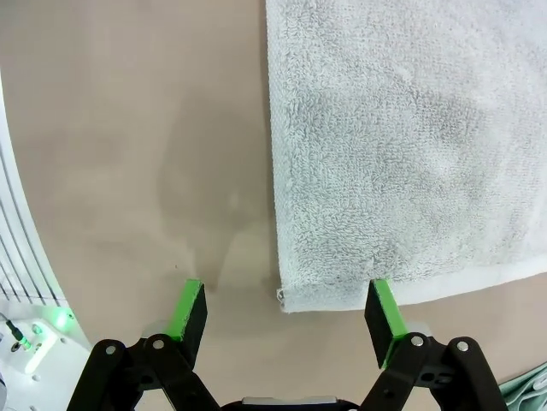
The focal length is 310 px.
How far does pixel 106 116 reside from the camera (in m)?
0.12

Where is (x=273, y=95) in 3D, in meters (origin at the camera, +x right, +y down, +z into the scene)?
(-0.001, -0.046, 0.116)

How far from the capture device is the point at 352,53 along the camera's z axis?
0.360 ft

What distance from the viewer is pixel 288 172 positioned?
0.13 meters

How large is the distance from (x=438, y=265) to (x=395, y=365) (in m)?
0.09

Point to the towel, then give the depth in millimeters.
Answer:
[402, 145], 126 millimeters

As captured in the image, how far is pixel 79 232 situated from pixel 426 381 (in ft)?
0.55

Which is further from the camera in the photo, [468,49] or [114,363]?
[468,49]

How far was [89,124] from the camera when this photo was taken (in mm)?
117

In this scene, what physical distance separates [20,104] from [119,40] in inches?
2.49

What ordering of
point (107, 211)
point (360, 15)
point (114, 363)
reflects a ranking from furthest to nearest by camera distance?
point (107, 211), point (360, 15), point (114, 363)

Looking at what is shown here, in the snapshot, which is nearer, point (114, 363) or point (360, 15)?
point (114, 363)

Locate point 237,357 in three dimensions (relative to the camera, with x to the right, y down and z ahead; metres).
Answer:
(-0.024, 0.092, 0.181)

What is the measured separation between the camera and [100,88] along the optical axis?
0.11 m

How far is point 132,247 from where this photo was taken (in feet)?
0.47

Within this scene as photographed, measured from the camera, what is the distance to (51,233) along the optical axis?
13.9 centimetres

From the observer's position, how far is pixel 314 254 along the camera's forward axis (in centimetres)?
14.9

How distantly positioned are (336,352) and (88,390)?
151 millimetres
